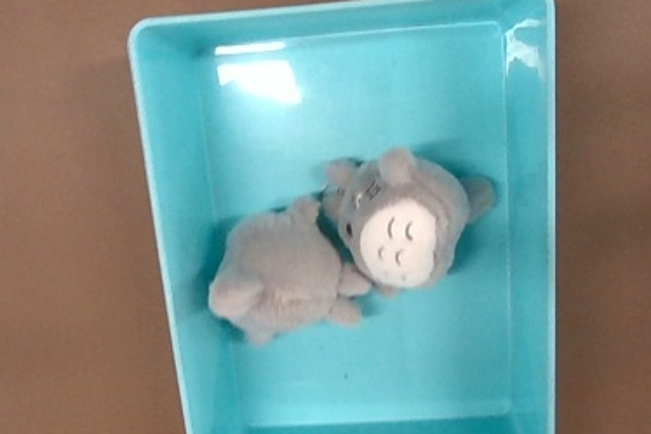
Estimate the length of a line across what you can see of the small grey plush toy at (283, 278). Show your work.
True span ≈ 8.2 cm
Edge pixels: (261, 214), (300, 326)
Span in pixels = sqrt((300 - 261)^2 + (326 - 214)^2) = 119 px
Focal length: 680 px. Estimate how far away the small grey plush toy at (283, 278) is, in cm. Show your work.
Distance = focal length * true span / span in pixels = 680 * 8.2 / 119 = 46.9 cm
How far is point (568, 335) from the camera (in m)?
0.52
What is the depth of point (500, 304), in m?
0.52
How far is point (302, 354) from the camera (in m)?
0.54
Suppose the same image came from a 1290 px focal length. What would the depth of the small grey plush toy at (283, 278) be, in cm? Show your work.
Distance = focal length * true span / span in pixels = 1290 * 8.2 / 119 = 88.9 cm
